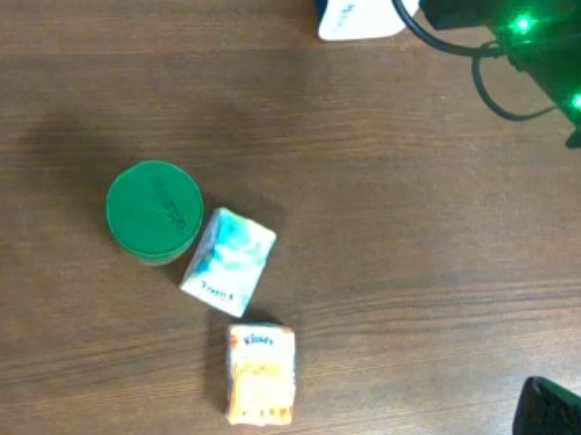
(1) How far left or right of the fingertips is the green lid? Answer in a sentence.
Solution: Taken left-right from the claw, the green lid is located 2.7 in to the left.
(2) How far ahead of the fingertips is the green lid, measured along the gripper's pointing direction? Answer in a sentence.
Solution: The axial distance from the jaws to the green lid is 10.2 in.
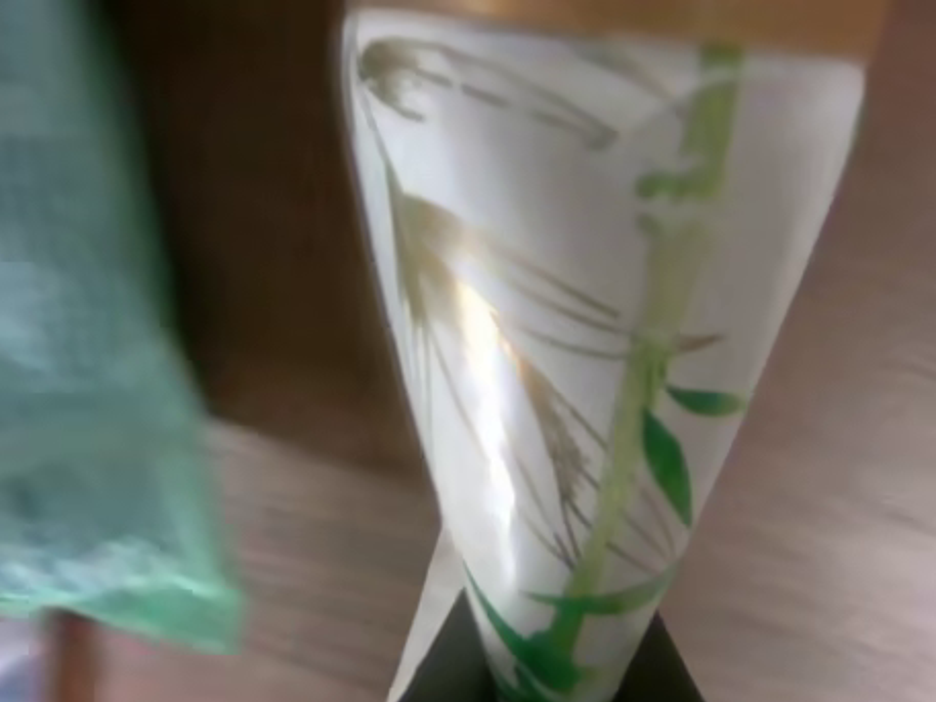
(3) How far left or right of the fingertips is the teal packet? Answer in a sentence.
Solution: Taken left-right from the claw, the teal packet is located 2.9 in to the left.
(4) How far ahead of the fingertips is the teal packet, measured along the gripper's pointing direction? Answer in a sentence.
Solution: The axial distance from the jaws to the teal packet is 0.4 in.
